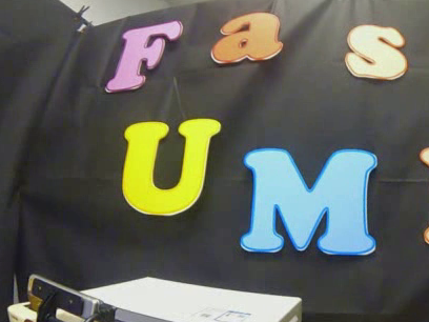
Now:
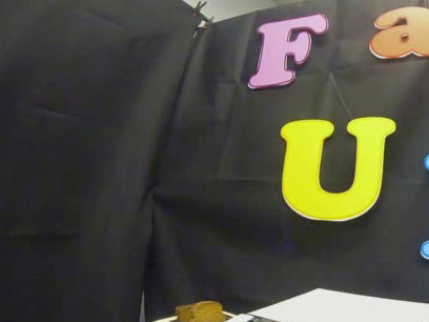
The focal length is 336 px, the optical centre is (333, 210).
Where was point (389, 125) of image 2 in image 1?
[215, 126]
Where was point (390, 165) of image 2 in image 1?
[215, 163]
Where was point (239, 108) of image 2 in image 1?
[94, 111]
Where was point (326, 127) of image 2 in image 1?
[162, 129]
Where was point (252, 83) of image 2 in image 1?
[109, 87]
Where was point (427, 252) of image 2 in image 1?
[246, 244]
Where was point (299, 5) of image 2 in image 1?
[163, 11]
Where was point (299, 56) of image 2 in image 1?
[151, 61]
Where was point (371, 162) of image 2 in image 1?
[197, 160]
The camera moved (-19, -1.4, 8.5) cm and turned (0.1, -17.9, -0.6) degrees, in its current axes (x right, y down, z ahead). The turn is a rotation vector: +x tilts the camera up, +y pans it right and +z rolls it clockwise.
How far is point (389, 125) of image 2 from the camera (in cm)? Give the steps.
Match in image 1: (215, 126)
Lens distortion: too large to triangulate
Depth ≈ 85.5 cm
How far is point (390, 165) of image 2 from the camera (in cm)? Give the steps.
Match in image 1: (215, 163)
Lens distortion: too large to triangulate
Depth ≈ 84.6 cm
